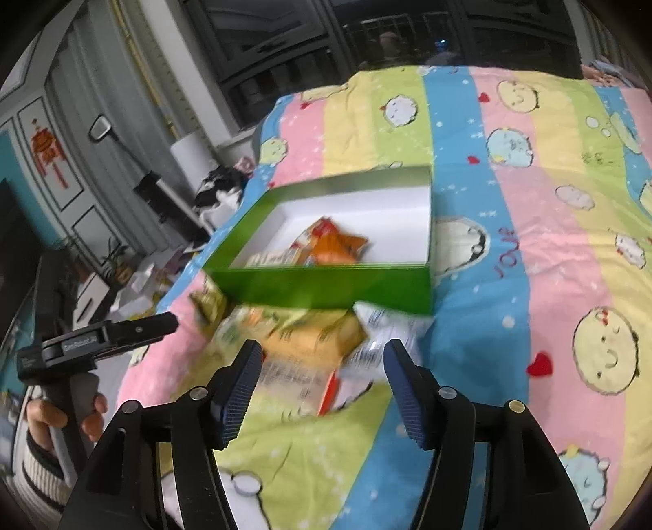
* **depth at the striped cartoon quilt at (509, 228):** 10.2 inches
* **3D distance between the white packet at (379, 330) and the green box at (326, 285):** 2.9 inches
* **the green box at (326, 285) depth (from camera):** 9.3 inches
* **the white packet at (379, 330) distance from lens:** 7.3 inches
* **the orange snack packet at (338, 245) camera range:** 10.7 inches
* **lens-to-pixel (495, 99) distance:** 13.2 inches
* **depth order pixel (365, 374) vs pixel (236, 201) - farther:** pixel (236, 201)
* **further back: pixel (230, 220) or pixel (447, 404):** pixel (230, 220)
